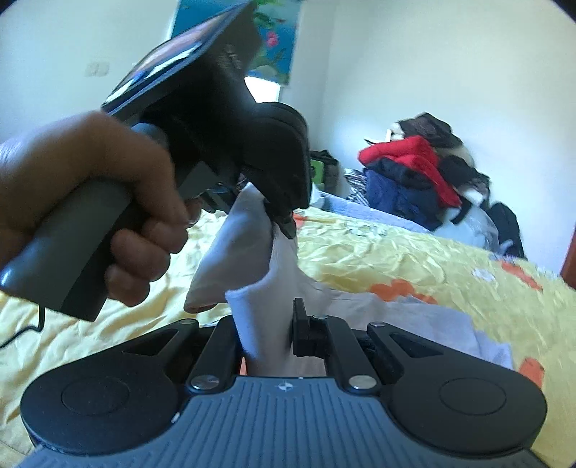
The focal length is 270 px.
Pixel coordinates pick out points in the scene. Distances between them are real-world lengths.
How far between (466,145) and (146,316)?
7.238ft

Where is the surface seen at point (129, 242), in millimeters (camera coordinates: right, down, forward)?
(-66, 1, 101)

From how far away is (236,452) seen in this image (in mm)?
36

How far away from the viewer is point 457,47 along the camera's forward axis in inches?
56.83

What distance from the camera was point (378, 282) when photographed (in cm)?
36.9

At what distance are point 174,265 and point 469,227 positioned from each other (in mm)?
1602

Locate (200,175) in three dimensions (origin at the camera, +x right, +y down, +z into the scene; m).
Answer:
(-0.048, -0.038, 0.147)

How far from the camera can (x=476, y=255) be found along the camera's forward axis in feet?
1.81

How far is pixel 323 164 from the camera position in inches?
93.60

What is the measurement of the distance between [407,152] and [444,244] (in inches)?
38.98

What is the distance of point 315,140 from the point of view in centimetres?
276.0

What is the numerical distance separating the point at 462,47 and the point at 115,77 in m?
2.75

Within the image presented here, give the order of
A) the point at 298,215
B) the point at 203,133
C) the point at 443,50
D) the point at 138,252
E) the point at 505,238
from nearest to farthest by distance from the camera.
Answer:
the point at 138,252, the point at 203,133, the point at 298,215, the point at 505,238, the point at 443,50

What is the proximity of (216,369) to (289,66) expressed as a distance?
9.190 ft

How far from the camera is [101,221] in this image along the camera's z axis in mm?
91

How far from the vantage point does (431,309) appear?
298 mm

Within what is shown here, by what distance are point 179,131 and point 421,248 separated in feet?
1.83

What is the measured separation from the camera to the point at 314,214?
666mm

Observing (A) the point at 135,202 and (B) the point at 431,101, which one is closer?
(A) the point at 135,202

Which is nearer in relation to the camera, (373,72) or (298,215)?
(298,215)

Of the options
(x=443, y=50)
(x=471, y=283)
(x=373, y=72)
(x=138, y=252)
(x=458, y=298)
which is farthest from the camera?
(x=373, y=72)

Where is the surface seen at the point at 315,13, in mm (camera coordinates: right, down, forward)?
(352, -2499, 2143)

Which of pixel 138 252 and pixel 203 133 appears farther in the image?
pixel 203 133
